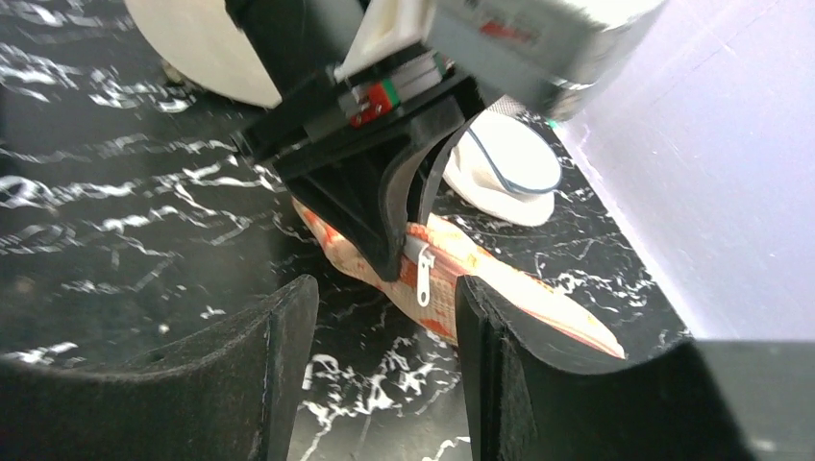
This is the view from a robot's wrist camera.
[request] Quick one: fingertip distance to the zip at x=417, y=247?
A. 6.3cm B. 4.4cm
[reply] B
